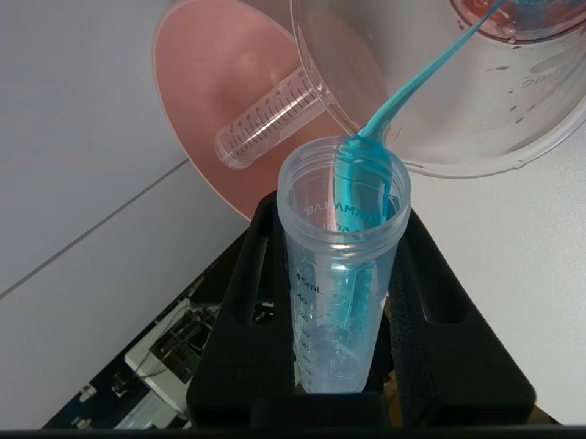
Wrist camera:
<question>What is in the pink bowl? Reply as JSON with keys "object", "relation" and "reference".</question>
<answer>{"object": "clear graduated tube", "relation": "in", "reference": "pink bowl"}</answer>
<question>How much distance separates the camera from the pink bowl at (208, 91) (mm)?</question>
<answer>Roughly 263 mm from the viewpoint.</answer>
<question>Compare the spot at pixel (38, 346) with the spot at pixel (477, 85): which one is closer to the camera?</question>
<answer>Closer: the spot at pixel (477, 85)</answer>
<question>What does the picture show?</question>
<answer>A black gripper holds a clear graduated tube with a stretchy blue substance trailing out of it, near a clear container and a pink bowl with another tube in it.</answer>
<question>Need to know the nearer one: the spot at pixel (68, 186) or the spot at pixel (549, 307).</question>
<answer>The spot at pixel (549, 307) is closest.</answer>
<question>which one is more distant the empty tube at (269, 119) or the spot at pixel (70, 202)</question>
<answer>I'd go with the spot at pixel (70, 202).</answer>
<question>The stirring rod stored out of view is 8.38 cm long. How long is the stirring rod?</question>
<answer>8.38 cm</answer>
